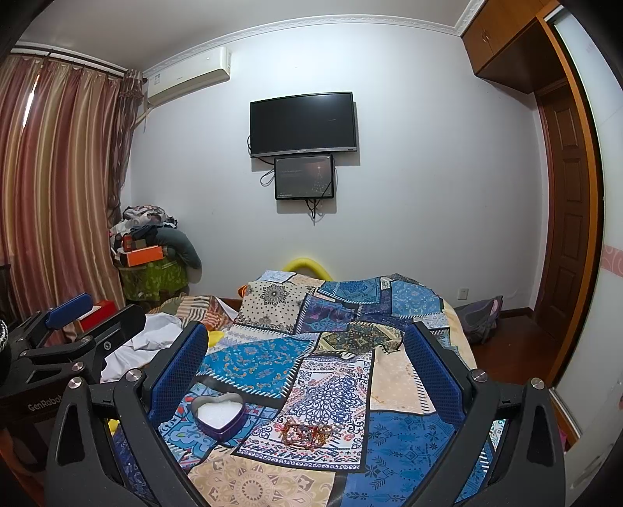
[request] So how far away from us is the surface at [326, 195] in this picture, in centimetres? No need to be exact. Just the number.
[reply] 152
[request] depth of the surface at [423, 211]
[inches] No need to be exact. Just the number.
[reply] 58
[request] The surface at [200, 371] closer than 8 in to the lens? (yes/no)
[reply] No.
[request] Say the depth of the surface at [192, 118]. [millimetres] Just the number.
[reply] 1618
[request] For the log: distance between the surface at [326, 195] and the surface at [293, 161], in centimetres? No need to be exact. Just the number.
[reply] 32
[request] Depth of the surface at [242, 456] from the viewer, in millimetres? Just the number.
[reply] 230
